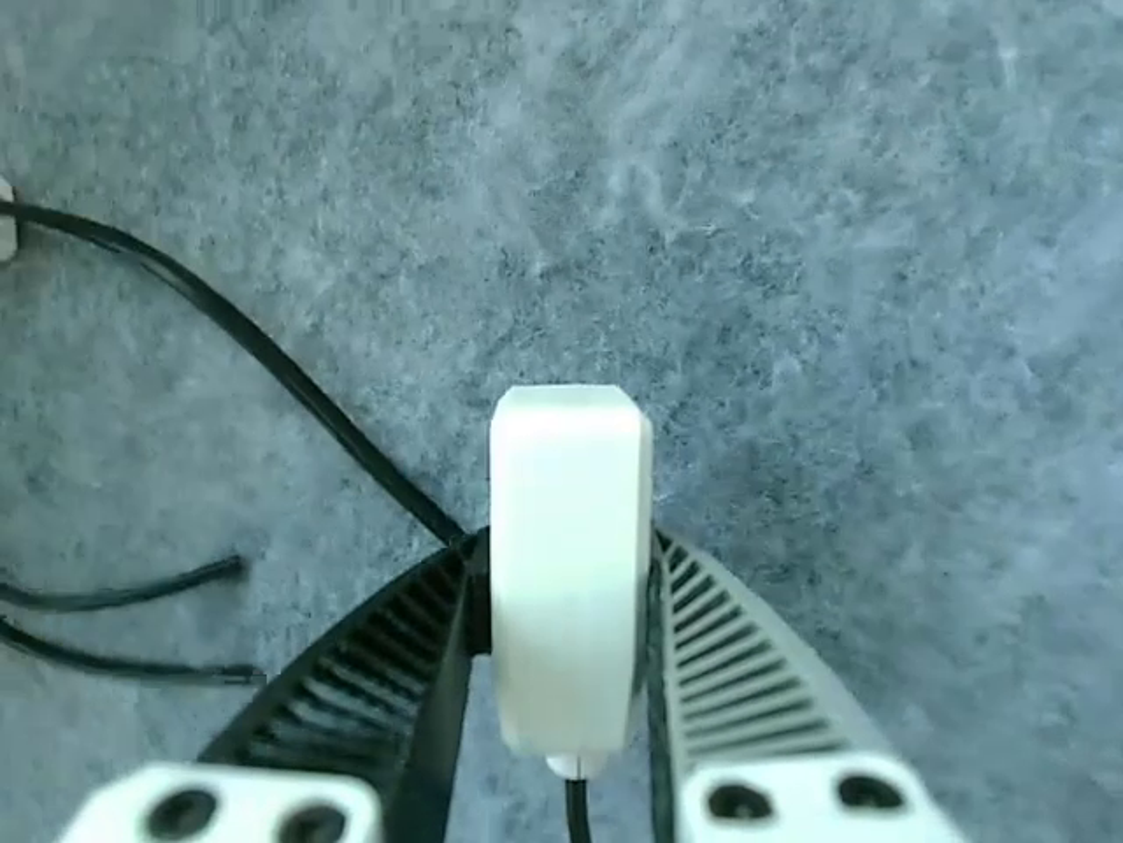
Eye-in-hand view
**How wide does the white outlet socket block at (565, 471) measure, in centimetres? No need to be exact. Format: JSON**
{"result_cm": 2}

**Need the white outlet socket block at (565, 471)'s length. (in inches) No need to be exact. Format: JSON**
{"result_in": 2}

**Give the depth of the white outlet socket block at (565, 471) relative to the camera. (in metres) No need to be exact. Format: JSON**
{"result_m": 0.10}

